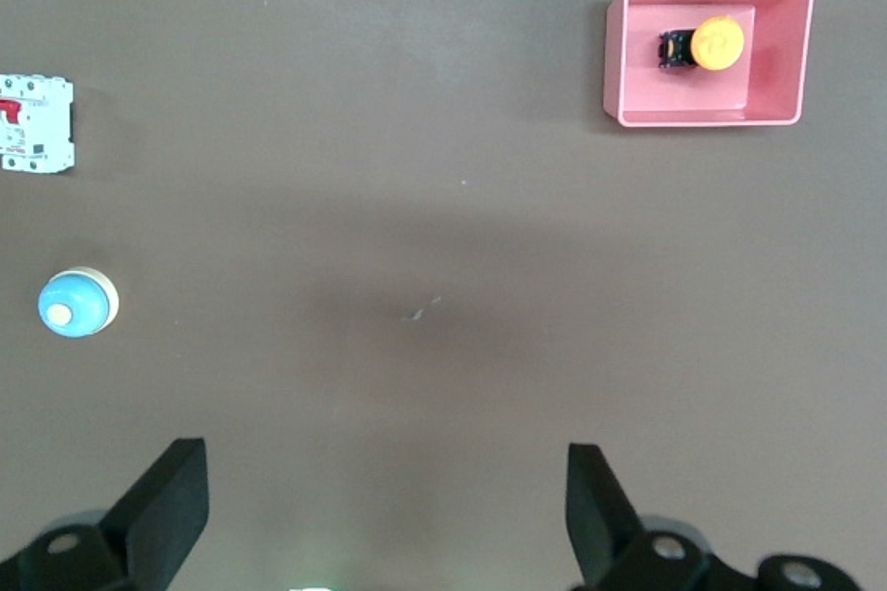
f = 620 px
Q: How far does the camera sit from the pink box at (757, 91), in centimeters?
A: approximately 52.4 centimeters
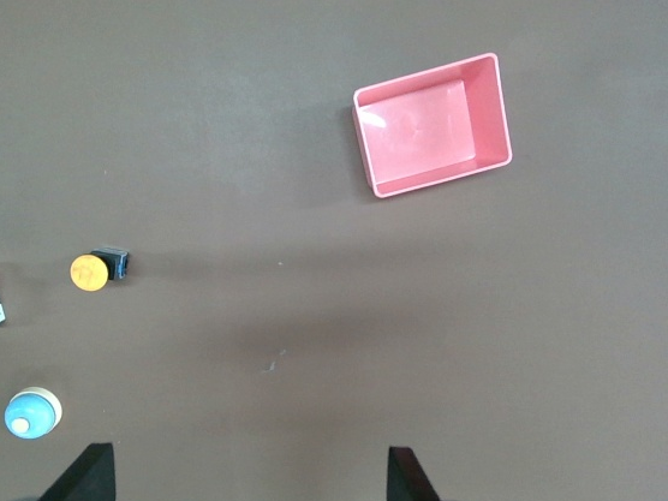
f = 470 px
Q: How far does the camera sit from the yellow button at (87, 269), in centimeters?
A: approximately 48.8 centimeters
